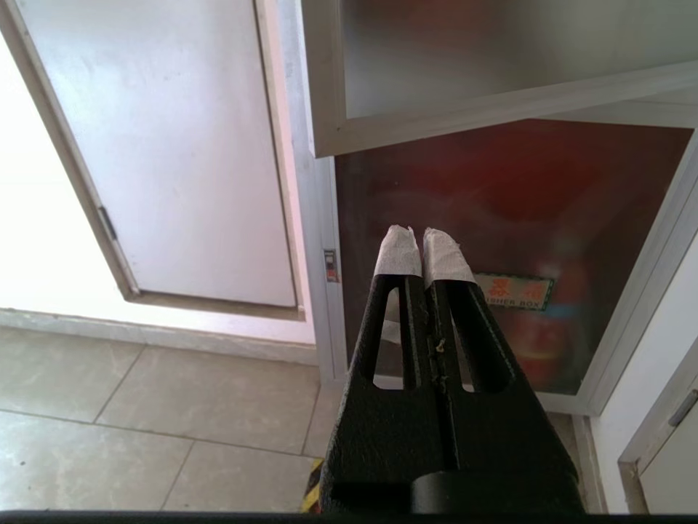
the point at (587,457) distance to camera (centimeters): 112.7
depth reading for the point at (549,100) (centimeters): 51.3
the point at (197,287) vs the point at (629,46) closest: point at (629,46)
the point at (214,307) depth value (centimeters): 142.5
